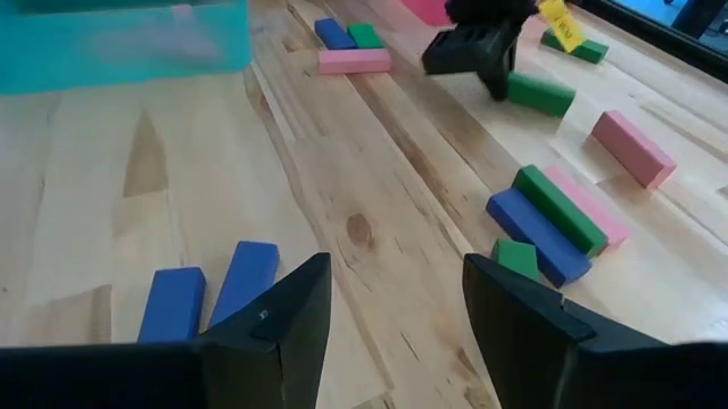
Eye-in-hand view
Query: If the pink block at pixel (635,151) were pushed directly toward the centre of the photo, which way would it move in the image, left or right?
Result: Left.
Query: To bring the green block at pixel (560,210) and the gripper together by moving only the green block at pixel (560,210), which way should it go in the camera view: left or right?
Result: Left.
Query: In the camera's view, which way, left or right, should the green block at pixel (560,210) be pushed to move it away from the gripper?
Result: Right.
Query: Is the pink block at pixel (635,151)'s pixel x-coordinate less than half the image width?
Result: No.
